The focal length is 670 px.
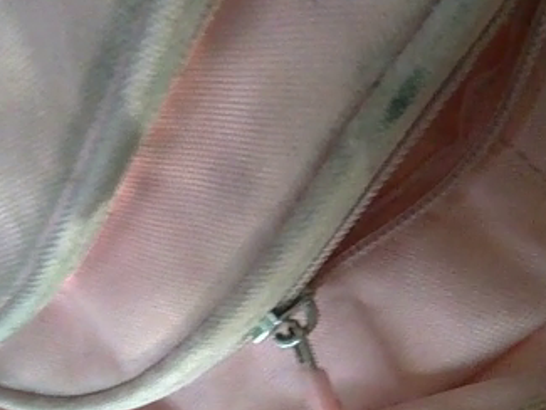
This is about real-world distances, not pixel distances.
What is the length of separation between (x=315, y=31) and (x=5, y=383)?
9.7 centimetres

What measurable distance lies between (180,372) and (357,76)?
0.060m

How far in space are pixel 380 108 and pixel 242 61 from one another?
0.074ft

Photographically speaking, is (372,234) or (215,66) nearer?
(215,66)

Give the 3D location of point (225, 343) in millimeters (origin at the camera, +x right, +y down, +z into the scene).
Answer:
(-8, 24, 113)

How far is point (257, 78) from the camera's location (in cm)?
10.1

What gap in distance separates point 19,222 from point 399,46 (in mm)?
72

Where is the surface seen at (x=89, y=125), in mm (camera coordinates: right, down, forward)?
(-29, -13, 107)

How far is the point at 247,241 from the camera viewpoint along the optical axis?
10.6cm

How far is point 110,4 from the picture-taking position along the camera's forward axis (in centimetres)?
10.0

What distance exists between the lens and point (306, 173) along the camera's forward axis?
100 millimetres

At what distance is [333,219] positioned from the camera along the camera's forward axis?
103mm

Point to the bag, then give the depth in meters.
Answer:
(256,56), 0.100 meters

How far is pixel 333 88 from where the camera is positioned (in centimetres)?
9.6

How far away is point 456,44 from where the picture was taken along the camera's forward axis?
92mm

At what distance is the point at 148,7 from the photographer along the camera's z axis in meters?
0.097
